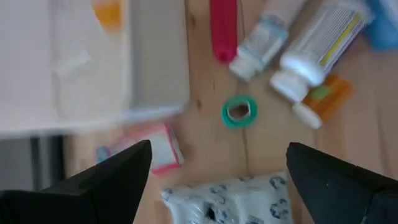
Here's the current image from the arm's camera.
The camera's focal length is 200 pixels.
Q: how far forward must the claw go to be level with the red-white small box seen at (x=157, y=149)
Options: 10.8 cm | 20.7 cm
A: 20.7 cm
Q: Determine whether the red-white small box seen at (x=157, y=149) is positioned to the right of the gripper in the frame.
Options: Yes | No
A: No
